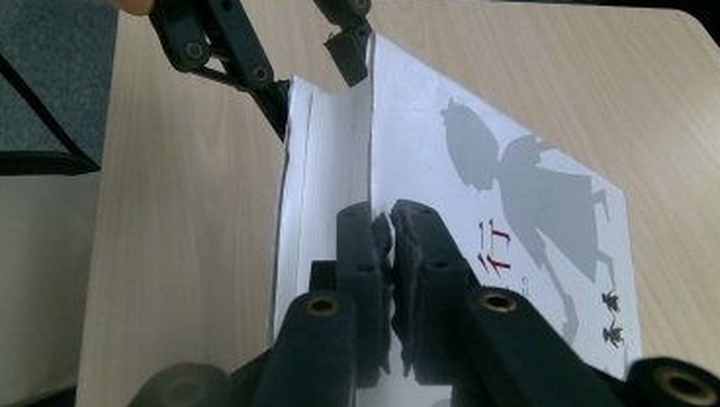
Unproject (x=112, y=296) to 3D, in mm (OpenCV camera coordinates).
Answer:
(-143, 54, 238)

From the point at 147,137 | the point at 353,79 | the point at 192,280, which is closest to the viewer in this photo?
the point at 353,79

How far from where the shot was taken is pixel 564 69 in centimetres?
40.4

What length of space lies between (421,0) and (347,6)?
0.280 meters

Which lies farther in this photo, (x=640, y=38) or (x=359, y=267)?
(x=640, y=38)

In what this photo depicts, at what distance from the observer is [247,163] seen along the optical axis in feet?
0.972

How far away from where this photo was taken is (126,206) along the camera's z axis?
26.5cm

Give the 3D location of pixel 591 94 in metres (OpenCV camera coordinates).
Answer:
(0.210, -0.099, 0.394)

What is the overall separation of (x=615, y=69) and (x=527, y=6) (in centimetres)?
10.6

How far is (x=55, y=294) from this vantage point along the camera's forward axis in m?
0.310

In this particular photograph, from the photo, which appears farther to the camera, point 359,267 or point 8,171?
point 8,171

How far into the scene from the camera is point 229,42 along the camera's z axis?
5.32 inches

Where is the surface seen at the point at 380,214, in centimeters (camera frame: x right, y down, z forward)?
(0.6, 0.3, 12.1)

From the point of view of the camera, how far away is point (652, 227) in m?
0.333

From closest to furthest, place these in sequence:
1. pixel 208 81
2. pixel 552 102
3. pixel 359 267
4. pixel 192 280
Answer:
pixel 359 267
pixel 192 280
pixel 208 81
pixel 552 102

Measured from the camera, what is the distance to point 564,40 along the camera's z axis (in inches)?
16.73

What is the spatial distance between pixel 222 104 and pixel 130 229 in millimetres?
114

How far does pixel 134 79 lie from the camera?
0.313 metres

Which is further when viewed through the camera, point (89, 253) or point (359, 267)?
point (89, 253)

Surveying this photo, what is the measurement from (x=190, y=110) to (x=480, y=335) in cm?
29.5

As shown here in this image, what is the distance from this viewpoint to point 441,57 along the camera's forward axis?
38.2 cm

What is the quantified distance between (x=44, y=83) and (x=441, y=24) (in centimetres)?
112.5

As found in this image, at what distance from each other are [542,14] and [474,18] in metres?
0.079
